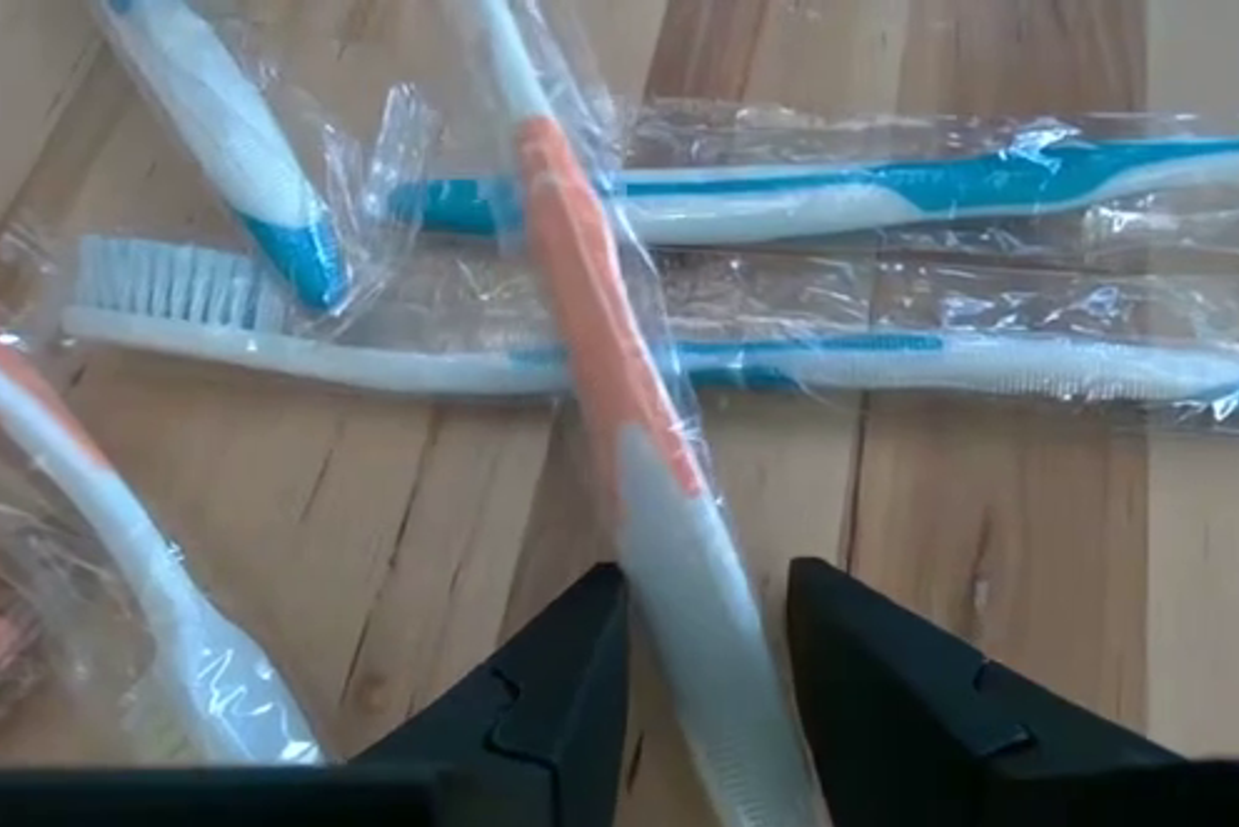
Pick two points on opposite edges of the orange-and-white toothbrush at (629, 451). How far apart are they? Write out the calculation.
Real size: about 1.3 cm
Edges: (595, 464), (692, 429)
Size in the image = sqrt((692 - 595)^2 + (464 - 429)^2) = 103 px
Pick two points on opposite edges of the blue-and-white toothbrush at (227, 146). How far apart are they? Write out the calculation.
Real size: about 1.4 cm
Edges: (200, 166), (273, 115)
Size in the image = sqrt((273 - 200)^2 + (166 - 115)^2) = 89 px
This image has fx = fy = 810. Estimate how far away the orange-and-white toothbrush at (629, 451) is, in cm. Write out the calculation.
Distance from the camera = focal length * real size / size in the image = 810 * 1.3 / 103 = 10.2 cm
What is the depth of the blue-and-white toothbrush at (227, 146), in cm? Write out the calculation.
Distance from the camera = focal length * real size / size in the image = 810 * 1.4 / 89 = 12.7 cm
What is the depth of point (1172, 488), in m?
0.118
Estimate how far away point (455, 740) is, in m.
0.060
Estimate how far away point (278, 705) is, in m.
0.101
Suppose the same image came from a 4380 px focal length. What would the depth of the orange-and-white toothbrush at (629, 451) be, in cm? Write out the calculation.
Distance from the camera = focal length * real size / size in the image = 4380 * 1.3 / 103 = 55.3 cm
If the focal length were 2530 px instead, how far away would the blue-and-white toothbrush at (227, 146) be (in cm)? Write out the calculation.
Distance from the camera = focal length * real size / size in the image = 2530 * 1.4 / 89 = 39.8 cm
